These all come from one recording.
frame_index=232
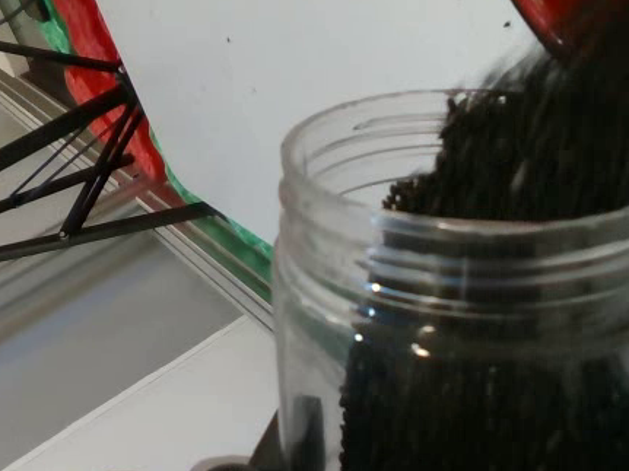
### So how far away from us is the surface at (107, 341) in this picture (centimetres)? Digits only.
104.5

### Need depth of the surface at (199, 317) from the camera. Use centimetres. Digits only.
103.3

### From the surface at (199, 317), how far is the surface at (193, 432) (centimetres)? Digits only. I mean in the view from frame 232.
18.6

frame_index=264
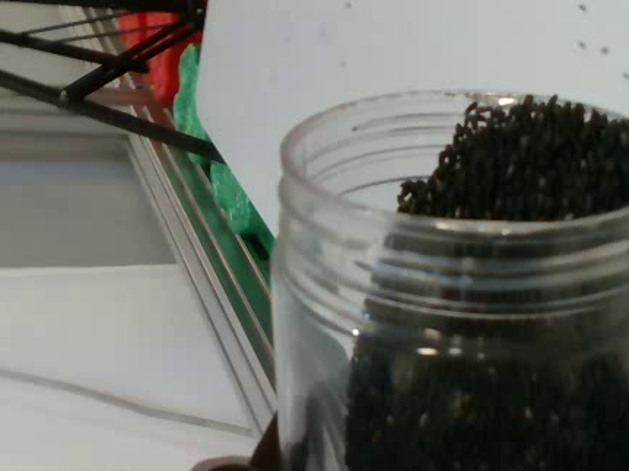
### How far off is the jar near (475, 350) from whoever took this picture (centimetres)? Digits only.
12.0

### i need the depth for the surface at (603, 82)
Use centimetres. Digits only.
39.0

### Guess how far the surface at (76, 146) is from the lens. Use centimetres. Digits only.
115.0

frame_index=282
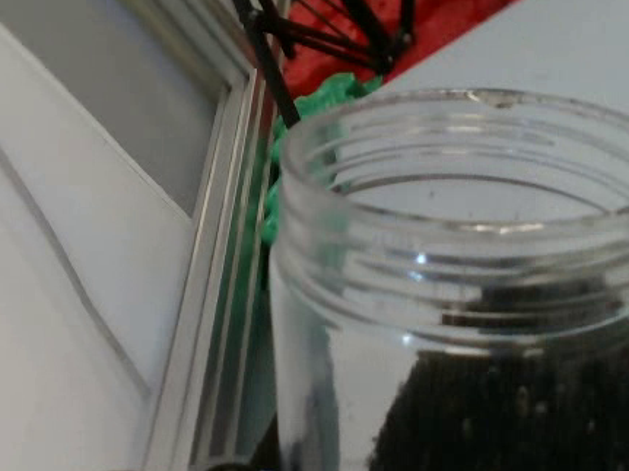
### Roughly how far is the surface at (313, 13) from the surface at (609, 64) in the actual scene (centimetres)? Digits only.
64.0

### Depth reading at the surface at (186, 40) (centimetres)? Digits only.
113.5

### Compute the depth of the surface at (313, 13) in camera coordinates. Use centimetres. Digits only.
123.3

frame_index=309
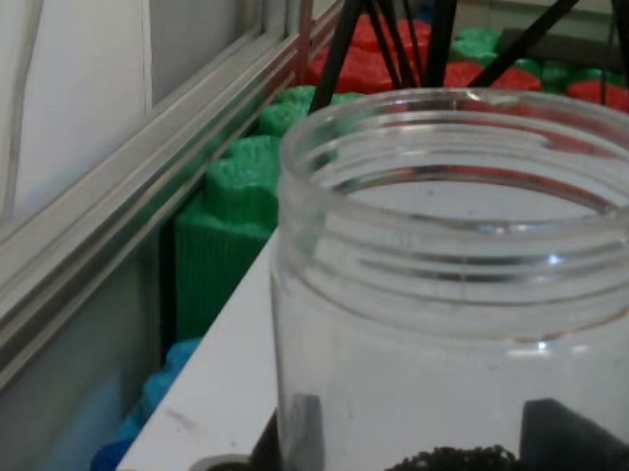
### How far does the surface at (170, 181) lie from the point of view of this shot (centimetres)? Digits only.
74.9

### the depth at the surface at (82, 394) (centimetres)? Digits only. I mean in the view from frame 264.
78.9

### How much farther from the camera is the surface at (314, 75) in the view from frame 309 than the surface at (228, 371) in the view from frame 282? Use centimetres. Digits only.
31.4

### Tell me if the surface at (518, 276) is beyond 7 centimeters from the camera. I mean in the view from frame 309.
yes

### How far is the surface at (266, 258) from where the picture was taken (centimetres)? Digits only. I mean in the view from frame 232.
95.6

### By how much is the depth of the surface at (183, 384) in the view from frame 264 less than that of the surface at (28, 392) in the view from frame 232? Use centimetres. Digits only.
17.1

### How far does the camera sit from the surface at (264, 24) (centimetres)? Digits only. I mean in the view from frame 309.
108.0

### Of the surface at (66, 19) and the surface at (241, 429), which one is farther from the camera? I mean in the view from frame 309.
surface at (66, 19)

